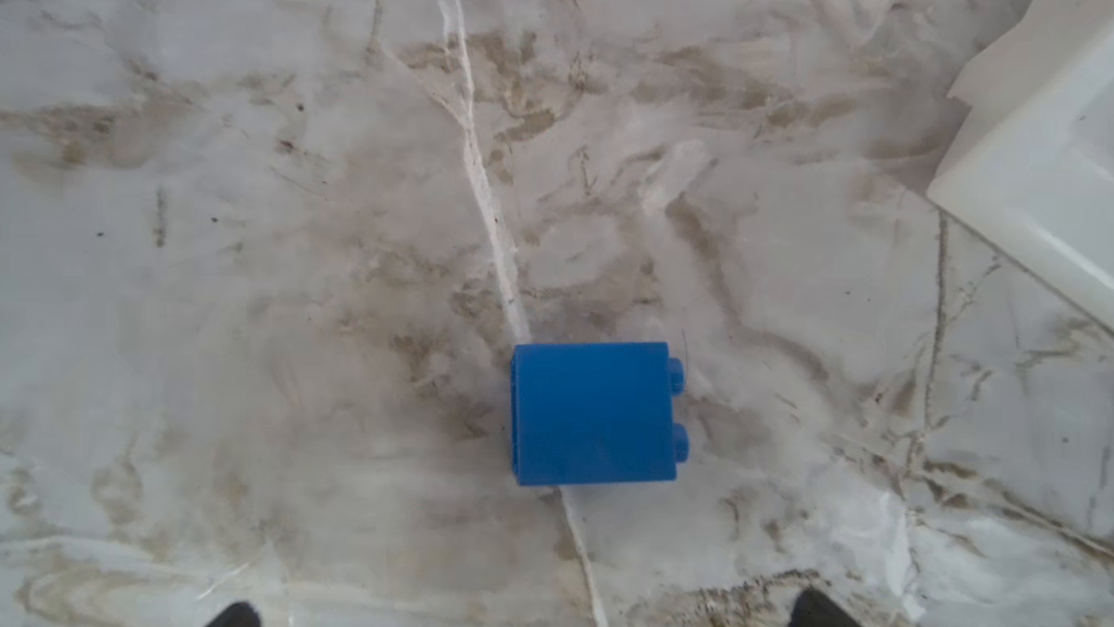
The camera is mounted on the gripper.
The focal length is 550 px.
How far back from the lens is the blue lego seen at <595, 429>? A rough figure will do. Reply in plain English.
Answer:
The camera is separated from the blue lego seen at <595, 429> by 13 centimetres.
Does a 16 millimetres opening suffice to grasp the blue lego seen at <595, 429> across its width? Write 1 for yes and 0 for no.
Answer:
0
